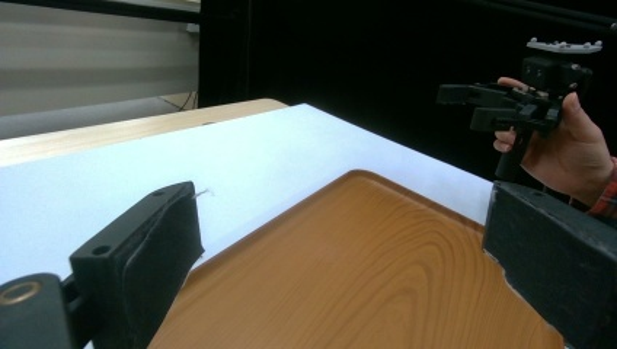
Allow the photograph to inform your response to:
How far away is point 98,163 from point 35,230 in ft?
0.378

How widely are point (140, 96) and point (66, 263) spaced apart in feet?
5.124

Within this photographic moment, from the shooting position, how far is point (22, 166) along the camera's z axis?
32.1 centimetres

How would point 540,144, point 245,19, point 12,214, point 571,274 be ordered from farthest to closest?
1. point 245,19
2. point 540,144
3. point 12,214
4. point 571,274

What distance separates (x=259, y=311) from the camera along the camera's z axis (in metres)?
0.235

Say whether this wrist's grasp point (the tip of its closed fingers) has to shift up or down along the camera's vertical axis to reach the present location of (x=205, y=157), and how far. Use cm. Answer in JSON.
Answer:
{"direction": "up", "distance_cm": 3.0}

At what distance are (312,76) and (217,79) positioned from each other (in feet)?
1.443

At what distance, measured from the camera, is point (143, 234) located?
67 millimetres

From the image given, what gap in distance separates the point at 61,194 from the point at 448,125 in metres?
1.185

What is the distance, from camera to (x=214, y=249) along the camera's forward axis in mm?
284

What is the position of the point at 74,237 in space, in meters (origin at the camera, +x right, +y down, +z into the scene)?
(-0.193, 0.052, 0.259)

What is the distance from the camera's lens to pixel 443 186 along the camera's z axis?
51.2 cm

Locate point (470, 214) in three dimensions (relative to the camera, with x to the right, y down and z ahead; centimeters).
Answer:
(23.1, 5.7, 44.9)

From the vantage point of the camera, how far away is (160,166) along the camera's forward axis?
0.378 meters

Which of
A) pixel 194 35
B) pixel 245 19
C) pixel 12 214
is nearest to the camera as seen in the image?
pixel 12 214

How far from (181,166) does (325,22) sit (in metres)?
1.187

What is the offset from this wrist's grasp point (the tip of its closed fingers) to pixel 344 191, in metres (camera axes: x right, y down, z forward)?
(0.037, 0.014, 0.308)

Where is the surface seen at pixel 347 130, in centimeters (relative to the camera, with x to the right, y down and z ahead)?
(7.8, -9.1, 64.5)

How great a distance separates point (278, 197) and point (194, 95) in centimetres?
167.9

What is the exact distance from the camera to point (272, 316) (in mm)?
235

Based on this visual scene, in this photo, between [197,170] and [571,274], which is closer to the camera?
[571,274]

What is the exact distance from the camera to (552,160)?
1.207 ft

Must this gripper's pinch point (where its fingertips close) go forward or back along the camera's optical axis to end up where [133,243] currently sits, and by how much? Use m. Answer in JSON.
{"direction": "back", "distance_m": 0.050}

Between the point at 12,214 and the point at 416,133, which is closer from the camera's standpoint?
the point at 12,214

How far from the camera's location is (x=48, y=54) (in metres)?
1.198

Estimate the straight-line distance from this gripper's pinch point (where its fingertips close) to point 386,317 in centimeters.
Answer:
18.8

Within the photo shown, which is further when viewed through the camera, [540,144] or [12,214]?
[540,144]
